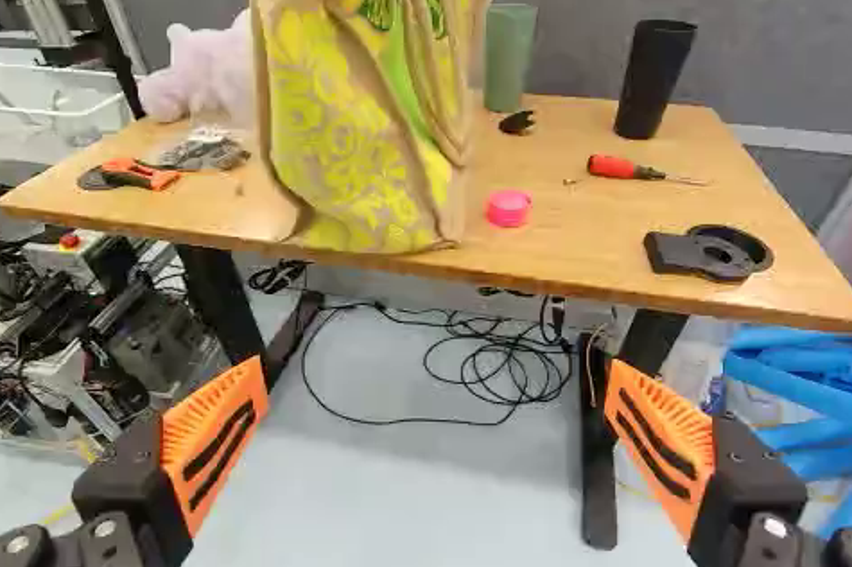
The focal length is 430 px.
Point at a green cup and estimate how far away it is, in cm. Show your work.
Pixel: (510, 58)
Edges: (486, 56), (529, 59)
Size in pixels = √((529 − 486)² + (59 − 56)²) = 43 px
True size ≈ 7.8 cm
Depth = focal length × true size ÷ size in pixels = 430 × 7.8 ÷ 43 = 78.0 cm
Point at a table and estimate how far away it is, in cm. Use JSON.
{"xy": [562, 232], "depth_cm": 53.8}
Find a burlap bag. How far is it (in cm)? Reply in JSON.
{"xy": [356, 103], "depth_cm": 37.4}
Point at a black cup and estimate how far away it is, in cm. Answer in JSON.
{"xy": [653, 79], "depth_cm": 66.5}
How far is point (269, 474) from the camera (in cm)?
93.9
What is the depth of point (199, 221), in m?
0.555
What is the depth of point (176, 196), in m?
0.599
